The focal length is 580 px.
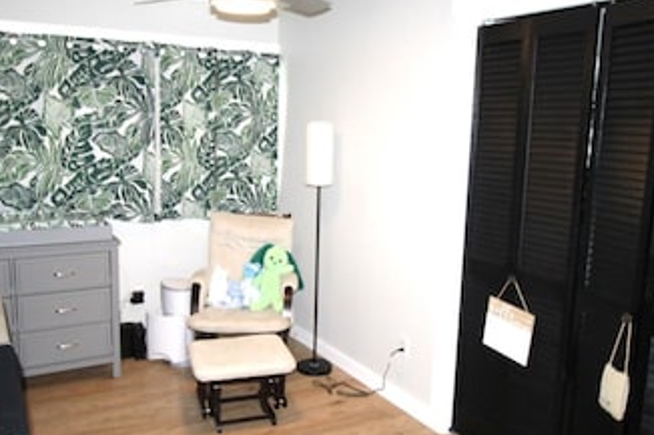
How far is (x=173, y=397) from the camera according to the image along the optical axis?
3.40 m

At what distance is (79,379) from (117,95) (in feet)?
6.08

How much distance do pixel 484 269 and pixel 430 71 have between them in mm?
1049

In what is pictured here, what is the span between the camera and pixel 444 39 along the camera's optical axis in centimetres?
296

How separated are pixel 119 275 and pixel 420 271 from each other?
2.03 meters

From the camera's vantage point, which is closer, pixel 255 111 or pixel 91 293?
pixel 91 293

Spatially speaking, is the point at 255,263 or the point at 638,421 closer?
the point at 638,421

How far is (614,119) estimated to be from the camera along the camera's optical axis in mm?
2279

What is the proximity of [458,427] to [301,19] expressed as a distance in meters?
2.85

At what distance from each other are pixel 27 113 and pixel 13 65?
0.29 metres

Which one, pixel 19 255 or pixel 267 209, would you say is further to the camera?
pixel 267 209

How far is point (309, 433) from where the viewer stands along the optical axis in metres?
3.07

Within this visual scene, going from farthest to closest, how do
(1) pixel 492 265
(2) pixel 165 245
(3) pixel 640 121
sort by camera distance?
(2) pixel 165 245
(1) pixel 492 265
(3) pixel 640 121

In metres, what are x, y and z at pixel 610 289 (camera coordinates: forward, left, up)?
(2.33, -1.09, -0.28)

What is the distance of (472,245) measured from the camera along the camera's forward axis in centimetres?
292

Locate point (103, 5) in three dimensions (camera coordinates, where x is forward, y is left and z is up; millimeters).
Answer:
(3762, 1476, 1391)

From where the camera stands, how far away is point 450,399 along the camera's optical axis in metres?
3.12

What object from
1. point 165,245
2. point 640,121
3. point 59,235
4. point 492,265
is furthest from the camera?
point 165,245

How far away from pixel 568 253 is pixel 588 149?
1.43 feet

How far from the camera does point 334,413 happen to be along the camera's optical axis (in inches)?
130

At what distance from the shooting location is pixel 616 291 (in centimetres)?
231

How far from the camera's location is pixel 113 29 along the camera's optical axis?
12.5 ft

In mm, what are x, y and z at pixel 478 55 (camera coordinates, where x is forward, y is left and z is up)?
(2832, -708, 767)
